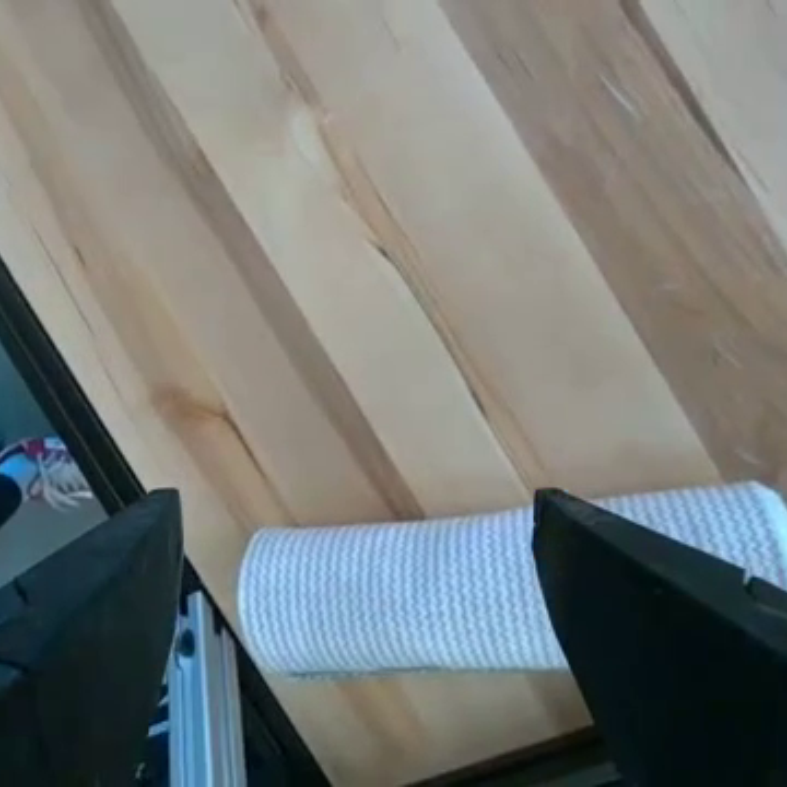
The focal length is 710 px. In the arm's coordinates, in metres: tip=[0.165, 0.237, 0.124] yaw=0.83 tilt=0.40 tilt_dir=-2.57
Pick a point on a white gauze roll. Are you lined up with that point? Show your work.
White gauze roll: at (451, 591)
Spot straight below the gripper: (492, 354)
Gap right in the picture: about -0.001 m
Gap up in the picture: about -0.063 m
Picture right, in the arm's axes = (cos(yaw), sin(yaw)) = (cos(0.83), sin(0.83)) = (0.675, 0.738)
Picture up, in the arm's axes = (-sin(yaw), cos(yaw)) = (-0.738, 0.675)
Move = gap right * picture right + gap up * picture up = -0.001 * (0.675, 0.738) + (-0.063) * (-0.738, 0.675) = (0.046, -0.043) m
Goal = tip + move = (0.165, 0.237) + (0.046, -0.043) = (0.211, 0.194) m
Length of the move = sqrt(0.046^2 + (-0.043)^2) = 0.063 m
Lined up (within 0.02 m)? 0.063 >= 0.02, so no
